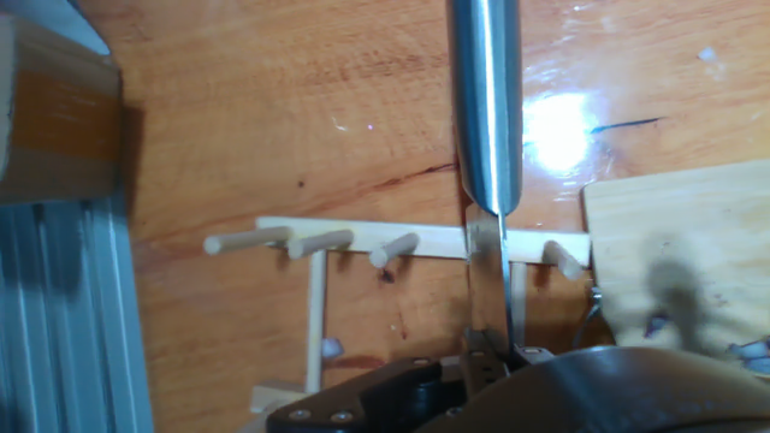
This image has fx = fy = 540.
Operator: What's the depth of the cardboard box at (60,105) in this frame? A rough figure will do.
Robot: about 35cm
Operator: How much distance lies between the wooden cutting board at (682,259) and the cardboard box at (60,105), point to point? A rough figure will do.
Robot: about 39cm
